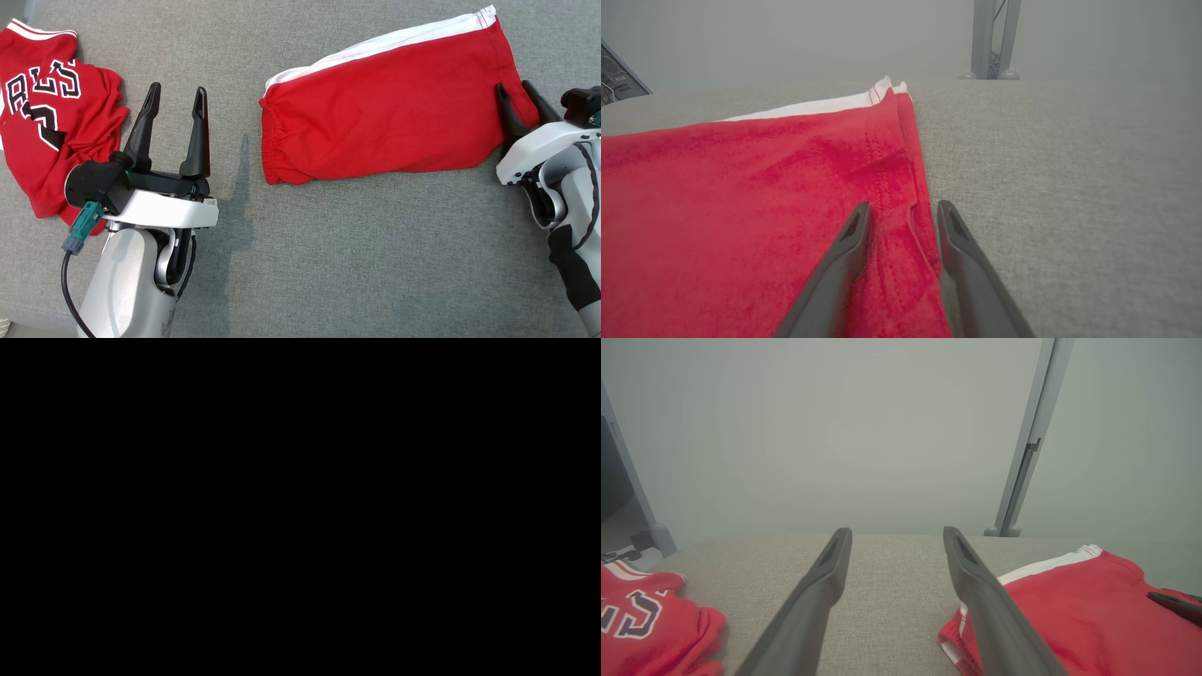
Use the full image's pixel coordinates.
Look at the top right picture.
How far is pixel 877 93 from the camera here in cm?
15.2

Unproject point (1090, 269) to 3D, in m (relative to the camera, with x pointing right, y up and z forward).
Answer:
(0.065, -0.028, 0.078)

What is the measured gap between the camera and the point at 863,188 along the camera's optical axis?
112 mm

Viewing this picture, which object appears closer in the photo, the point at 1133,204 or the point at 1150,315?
the point at 1150,315

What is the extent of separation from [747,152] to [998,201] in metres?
0.140

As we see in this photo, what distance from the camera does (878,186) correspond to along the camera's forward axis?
11.2cm

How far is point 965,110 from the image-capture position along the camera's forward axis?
16.1cm

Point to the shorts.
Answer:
(741,211)

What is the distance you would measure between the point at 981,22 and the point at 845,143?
0.406 metres

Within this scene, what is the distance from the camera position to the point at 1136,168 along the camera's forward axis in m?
0.104

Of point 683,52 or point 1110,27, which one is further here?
point 683,52

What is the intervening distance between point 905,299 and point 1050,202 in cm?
7.3

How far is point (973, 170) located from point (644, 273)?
0.153 metres

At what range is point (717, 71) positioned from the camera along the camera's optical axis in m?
0.603

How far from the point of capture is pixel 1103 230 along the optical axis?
87 mm

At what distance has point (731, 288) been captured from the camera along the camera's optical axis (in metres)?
0.087

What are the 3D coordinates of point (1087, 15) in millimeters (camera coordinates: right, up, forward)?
(284, 264, 337)

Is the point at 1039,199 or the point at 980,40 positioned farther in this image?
the point at 980,40
